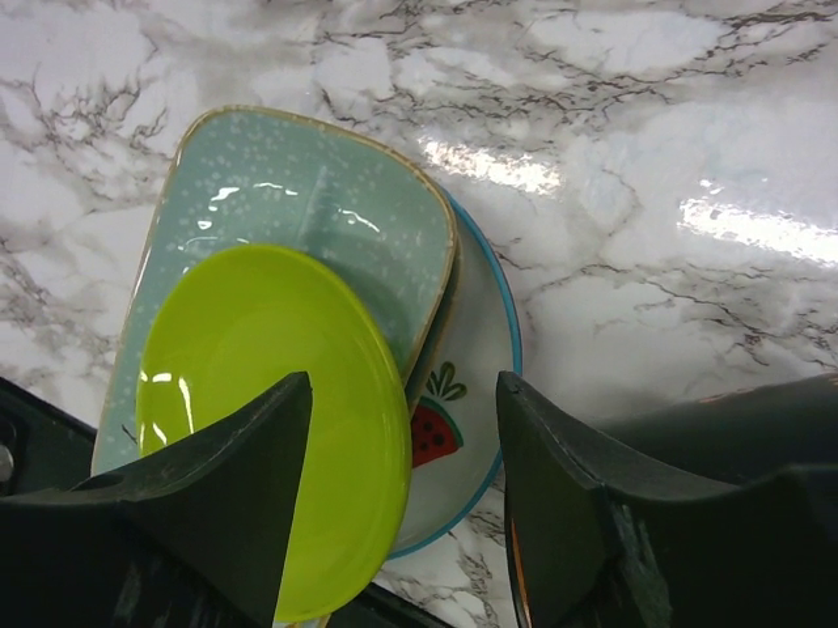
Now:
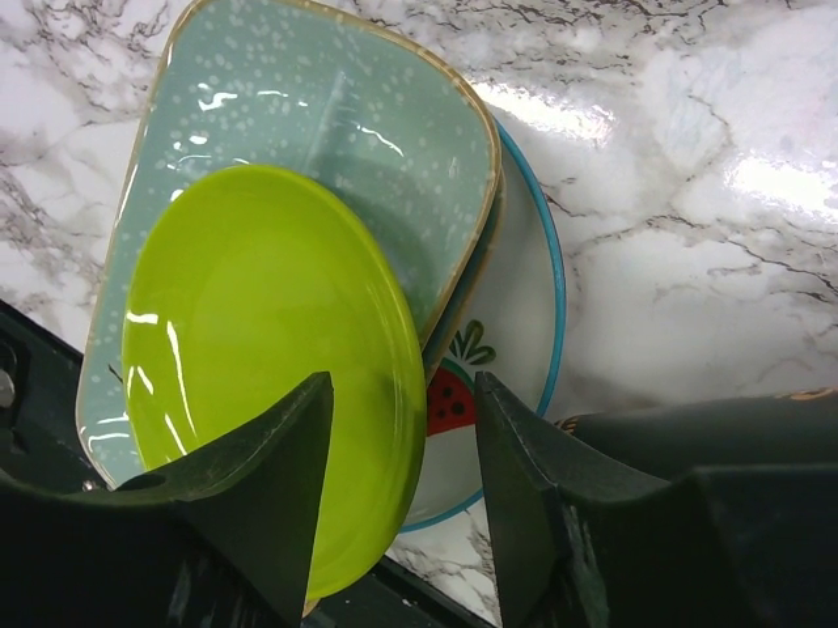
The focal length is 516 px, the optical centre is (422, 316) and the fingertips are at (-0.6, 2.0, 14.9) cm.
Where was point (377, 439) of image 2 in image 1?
[369, 469]
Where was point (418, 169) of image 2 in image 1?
[391, 240]
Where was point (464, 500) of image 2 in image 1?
[445, 523]
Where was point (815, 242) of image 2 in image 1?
[712, 278]
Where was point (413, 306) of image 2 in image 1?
[394, 351]
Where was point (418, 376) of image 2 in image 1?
[402, 408]
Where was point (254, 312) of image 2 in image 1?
[258, 366]
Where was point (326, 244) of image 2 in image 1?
[319, 305]
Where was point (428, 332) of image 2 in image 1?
[408, 372]
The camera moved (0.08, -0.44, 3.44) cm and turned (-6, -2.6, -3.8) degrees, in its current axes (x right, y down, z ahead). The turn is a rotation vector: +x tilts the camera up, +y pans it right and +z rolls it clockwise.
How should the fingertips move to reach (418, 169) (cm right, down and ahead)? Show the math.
In image 1: (391, 240)
Lens distortion: small
With the camera's turn undone = (391, 240) rotated by (6, 2.6, 3.8) degrees = (421, 183)
Parallax in y = 183 − 169 = 14 px
Pixels from centre = 183 − 316 = -133 px
Depth = (focal length × move down − pixels from centre × move ahead) / parallax = (516 × (-0.44) − (-133) × 3.44) / 14 = (-227.04 − (-457.52)) / 14 = 230.48 / 14 = 16.5 cm
Right of the camera = (x − centre x) × depth / focal length = (418 − 422) × 16.5 / 516 = -0.1 cm
Down from the camera = (y − centre y) × depth / focal length = (169 − 316) × 16.5 / 516 = -4.7 cm
Offset = (right, down, depth) − fingertips = (-0.1, -4.7, 16.5) − (-0.6, 2.0, 14.9) = (0.5, -6.7, 1.6) cm
Between the fingers? no
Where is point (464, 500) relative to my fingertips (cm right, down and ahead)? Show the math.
In image 1: (445, 523)
Lens distortion: small
With the camera's turn undone = (445, 523) rotated by (6, 2.6, 3.8) degrees = (456, 465)
Parallax in y = 465 − 500 = -35 px
Pixels from centre = 465 − 316 = 149 px
Depth = (focal length × move down − pixels from centre × move ahead) / parallax = (516 × (-0.44) − 149 × 3.44) / (-35) = (-227.04 − 512.56) / (-35) = -739.6 / (-35) = 21.1 cm
Right of the camera = (x − centre x) × depth / focal length = (464 − 422) × 21.1 / 516 = 1.7 cm
Down from the camera = (y − centre y) × depth / focal length = (500 − 316) × 21.1 / 516 = 7.5 cm
Offset = (right, down, depth) − fingertips = (1.7, 7.5, 21.1) − (-0.6, 2.0, 14.9) = (2.3, 5.5, 6.2) cm
Between the fingers? no
